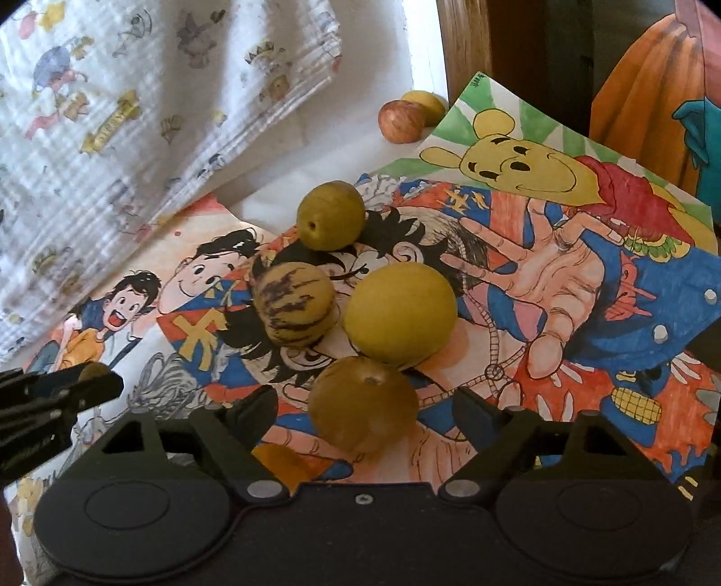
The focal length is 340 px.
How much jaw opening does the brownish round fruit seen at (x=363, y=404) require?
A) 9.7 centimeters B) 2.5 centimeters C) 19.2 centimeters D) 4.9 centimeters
D) 4.9 centimeters
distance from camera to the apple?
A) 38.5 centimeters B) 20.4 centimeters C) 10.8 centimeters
A) 38.5 centimeters
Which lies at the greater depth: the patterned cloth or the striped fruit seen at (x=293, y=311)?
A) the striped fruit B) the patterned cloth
B) the patterned cloth
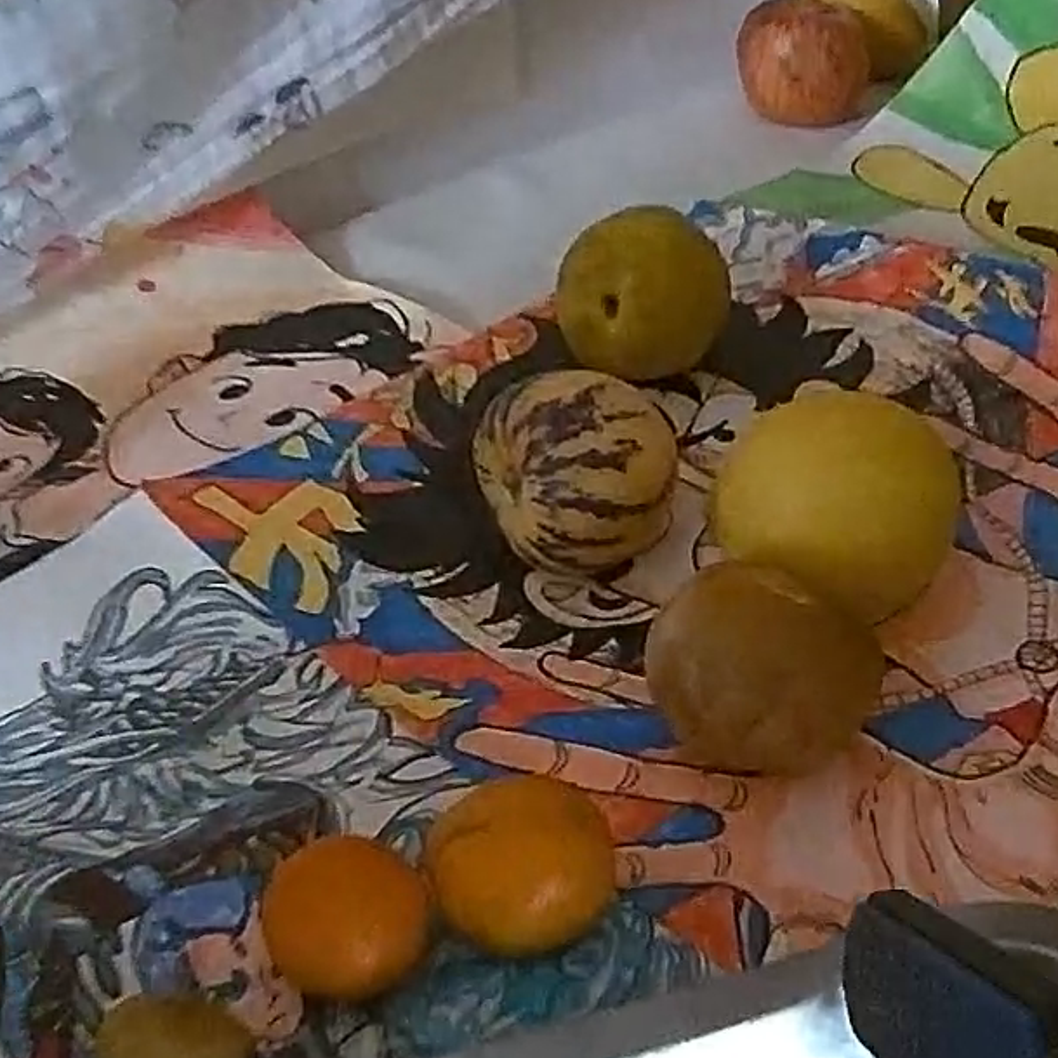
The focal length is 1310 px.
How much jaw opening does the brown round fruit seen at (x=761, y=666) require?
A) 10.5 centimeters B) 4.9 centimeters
B) 4.9 centimeters
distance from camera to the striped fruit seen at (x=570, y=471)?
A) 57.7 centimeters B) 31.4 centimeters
B) 31.4 centimeters
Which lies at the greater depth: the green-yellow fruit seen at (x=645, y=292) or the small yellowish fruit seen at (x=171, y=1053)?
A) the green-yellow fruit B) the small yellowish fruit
A) the green-yellow fruit
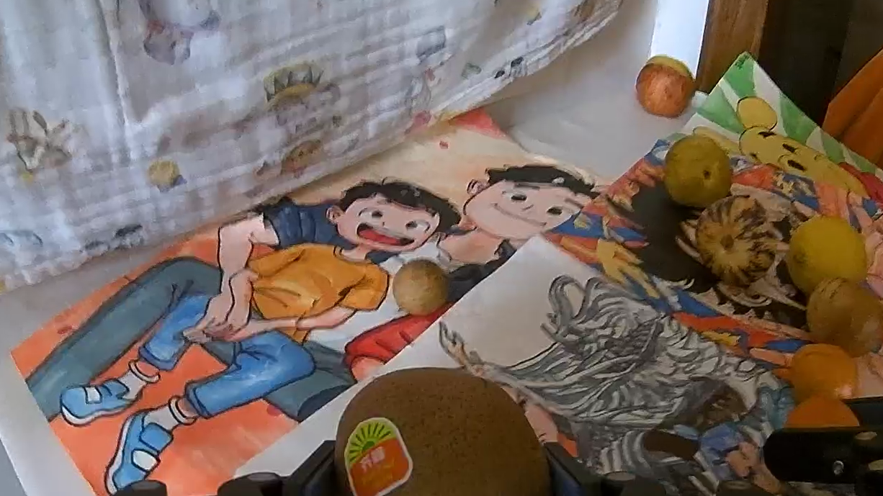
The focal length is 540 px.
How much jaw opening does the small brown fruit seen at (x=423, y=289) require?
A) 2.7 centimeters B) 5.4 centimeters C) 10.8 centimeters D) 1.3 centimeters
A) 2.7 centimeters
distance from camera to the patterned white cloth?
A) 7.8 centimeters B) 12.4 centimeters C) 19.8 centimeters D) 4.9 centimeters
C) 19.8 centimeters
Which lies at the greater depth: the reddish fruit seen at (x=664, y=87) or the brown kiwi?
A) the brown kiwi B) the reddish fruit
B) the reddish fruit
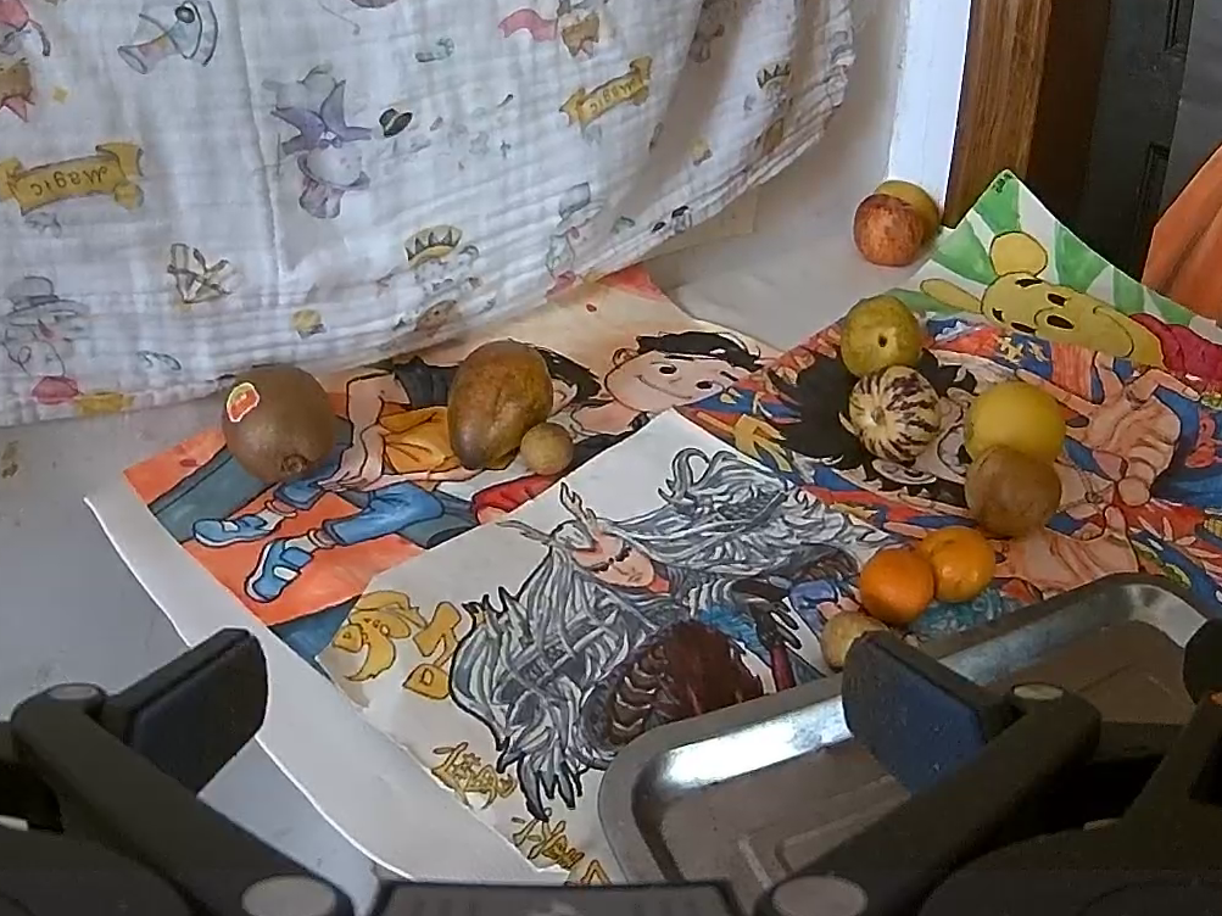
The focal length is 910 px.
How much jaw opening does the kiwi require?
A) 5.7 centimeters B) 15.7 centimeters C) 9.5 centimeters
A) 5.7 centimeters
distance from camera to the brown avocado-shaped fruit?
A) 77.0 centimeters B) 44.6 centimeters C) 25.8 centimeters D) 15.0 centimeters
B) 44.6 centimeters
